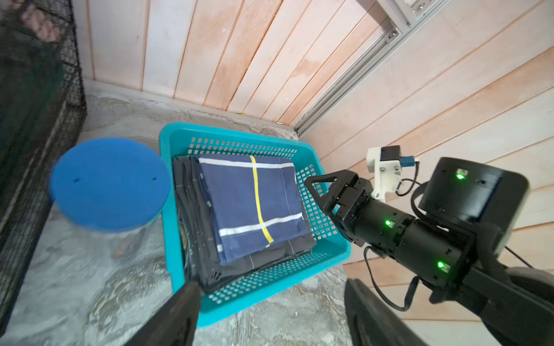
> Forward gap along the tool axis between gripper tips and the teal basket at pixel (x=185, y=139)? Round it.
Approx. 24cm.
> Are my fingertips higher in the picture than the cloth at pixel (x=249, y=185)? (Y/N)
N.
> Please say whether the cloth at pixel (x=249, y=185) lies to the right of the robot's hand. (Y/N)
N.
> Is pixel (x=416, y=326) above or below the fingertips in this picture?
In the picture, pixel (x=416, y=326) is below the fingertips.
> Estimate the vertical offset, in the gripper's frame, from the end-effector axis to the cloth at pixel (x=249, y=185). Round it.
It's 8cm down in the gripper's frame.
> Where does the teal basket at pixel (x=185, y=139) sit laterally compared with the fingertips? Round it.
Should be 14cm left.
